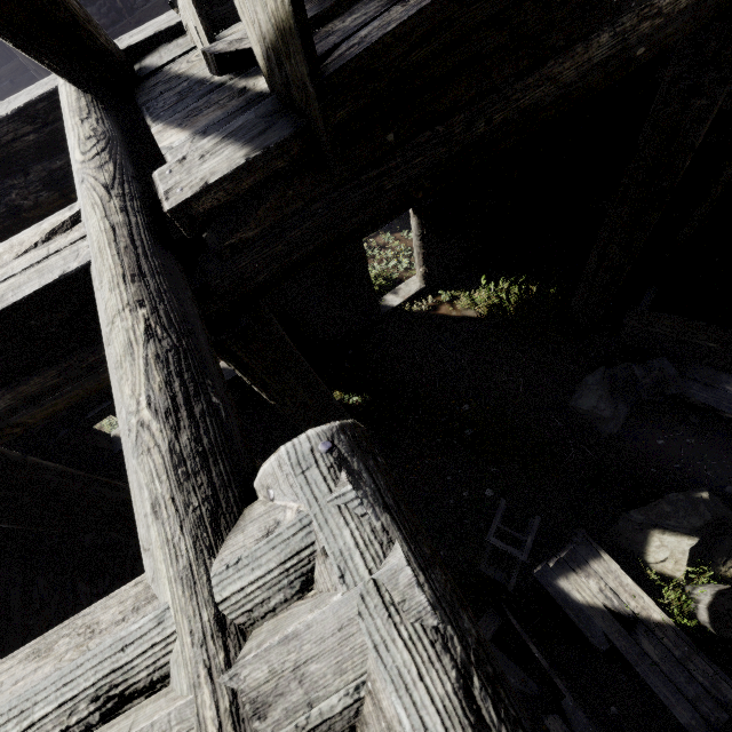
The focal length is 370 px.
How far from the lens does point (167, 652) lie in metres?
0.92

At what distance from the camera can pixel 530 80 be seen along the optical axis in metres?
2.23

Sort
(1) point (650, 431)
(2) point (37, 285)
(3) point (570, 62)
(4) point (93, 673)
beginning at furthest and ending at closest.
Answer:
1. (1) point (650, 431)
2. (3) point (570, 62)
3. (2) point (37, 285)
4. (4) point (93, 673)

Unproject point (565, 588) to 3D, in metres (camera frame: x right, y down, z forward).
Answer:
(2.68, 2.98, 4.91)

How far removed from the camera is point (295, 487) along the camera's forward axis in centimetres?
102

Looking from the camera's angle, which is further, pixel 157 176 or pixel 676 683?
pixel 676 683

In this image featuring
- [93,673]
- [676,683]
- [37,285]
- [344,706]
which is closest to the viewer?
[344,706]

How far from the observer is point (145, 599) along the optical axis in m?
1.02

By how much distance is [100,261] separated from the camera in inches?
68.4

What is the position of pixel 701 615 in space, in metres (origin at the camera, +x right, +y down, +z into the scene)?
(4.04, 3.01, 4.41)

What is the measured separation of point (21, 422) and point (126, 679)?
212 centimetres

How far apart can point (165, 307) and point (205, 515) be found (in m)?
0.94

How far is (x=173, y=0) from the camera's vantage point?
9.69 ft

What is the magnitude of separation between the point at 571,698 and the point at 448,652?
18.2ft

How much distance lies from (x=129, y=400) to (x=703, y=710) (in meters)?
6.63

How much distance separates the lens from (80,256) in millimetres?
1847

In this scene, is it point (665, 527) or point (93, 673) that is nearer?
point (93, 673)

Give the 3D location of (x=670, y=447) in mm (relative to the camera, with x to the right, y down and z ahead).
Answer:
(4776, 1281, 5734)

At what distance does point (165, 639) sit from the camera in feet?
3.05

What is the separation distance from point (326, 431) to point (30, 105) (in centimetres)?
407

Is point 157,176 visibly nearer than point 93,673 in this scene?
No

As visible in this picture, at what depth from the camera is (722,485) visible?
5.35m

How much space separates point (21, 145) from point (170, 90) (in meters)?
1.66
